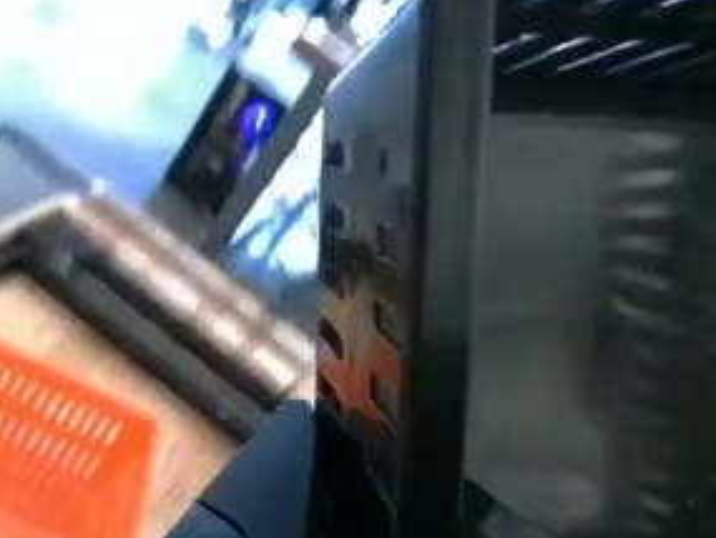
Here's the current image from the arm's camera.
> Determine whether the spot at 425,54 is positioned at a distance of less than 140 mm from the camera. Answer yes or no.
yes
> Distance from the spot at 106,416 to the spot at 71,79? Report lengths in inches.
approximately 110.6 in
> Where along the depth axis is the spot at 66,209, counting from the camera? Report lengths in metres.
approximately 0.676 m
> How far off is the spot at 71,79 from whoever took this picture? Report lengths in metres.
approximately 2.941 m
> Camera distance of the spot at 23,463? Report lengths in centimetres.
approximately 40.6 cm
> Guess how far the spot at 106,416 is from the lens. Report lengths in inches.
approximately 16.2 in
